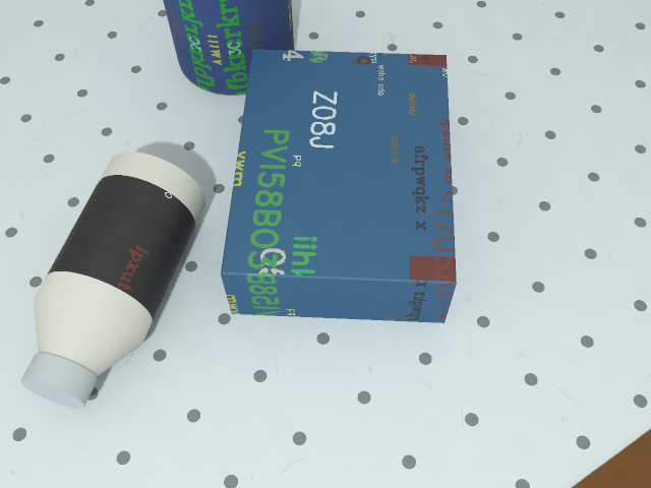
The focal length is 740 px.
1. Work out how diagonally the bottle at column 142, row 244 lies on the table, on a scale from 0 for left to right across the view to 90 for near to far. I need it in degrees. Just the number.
74
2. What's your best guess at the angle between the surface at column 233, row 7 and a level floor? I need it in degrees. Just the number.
90
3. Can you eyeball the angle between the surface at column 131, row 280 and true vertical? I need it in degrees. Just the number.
46
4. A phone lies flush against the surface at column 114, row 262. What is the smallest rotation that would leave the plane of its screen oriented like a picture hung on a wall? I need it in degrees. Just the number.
68
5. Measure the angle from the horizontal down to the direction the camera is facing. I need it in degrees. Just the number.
59
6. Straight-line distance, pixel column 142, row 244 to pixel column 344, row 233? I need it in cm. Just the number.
10
